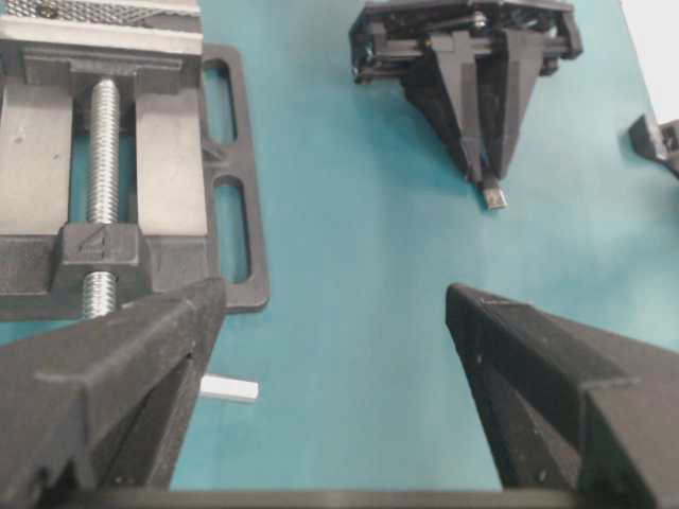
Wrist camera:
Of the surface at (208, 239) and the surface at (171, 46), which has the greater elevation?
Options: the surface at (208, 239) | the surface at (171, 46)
the surface at (171, 46)
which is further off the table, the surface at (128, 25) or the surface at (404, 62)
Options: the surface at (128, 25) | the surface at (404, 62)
the surface at (128, 25)
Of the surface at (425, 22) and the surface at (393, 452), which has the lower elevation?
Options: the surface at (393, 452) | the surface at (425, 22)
the surface at (393, 452)
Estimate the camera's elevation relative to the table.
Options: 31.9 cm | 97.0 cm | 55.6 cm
31.9 cm
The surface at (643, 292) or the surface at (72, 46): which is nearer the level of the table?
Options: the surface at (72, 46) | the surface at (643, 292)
the surface at (643, 292)
